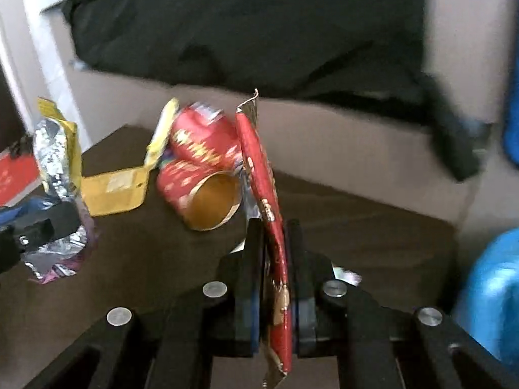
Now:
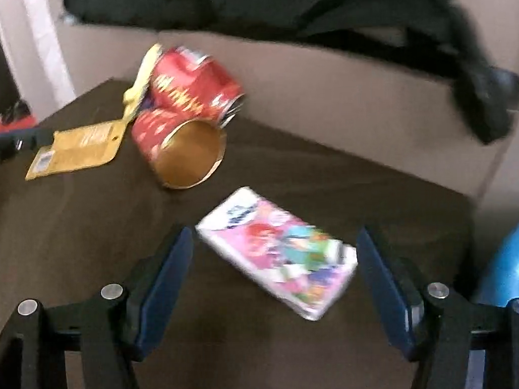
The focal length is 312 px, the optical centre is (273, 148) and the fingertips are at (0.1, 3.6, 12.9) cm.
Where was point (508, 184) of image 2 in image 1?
[484, 211]
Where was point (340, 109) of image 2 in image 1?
[337, 156]
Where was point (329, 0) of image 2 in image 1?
[325, 67]
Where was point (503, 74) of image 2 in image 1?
[471, 122]
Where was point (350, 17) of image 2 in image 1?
[342, 82]
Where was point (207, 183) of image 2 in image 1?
[229, 224]
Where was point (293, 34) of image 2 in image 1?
[295, 93]
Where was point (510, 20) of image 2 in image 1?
[476, 76]
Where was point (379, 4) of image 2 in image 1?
[366, 70]
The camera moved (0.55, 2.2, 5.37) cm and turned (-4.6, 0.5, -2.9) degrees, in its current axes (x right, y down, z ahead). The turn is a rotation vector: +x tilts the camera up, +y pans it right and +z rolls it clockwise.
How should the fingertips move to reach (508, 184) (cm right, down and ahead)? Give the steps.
Match in image 1: (484, 211)
Lens distortion: too large to triangulate
Estimated depth ≈ 22.1 cm
Right of the camera ≈ 21.3 cm
Down from the camera ≈ 3.3 cm
From the fingertips = (right, down, depth) - fingertips = (21.3, 3.3, 22.1) - (0.1, 3.6, 12.9) = (21.2, -0.3, 9.2) cm
Between the fingers? no
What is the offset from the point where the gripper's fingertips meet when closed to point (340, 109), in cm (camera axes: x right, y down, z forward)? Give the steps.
Match in image 1: (337, 156)
Lens distortion: small
With the camera's turn undone = (337, 156) rotated by (4.6, -0.5, 2.9) degrees = (334, 134)
Disparity in y = 134 - 109 = 25 px
Pixels from centre = 134 - 148 = -14 px
Depth = (focal length * move down - pixels from centre * move ahead) / disparity = (312 * 2.2 - (-14) * 5.37) / 25 = (686.4 - (-75.18)) / 25 = 761.58 / 25 = 30.5 cm
Right of the camera ≈ 6.7 cm
Down from the camera ≈ -3.9 cm
From the fingertips = (right, down, depth) - fingertips = (6.7, -3.9, 30.5) - (0.1, 3.6, 12.9) = (6.6, -7.5, 17.6) cm
Between the fingers? no
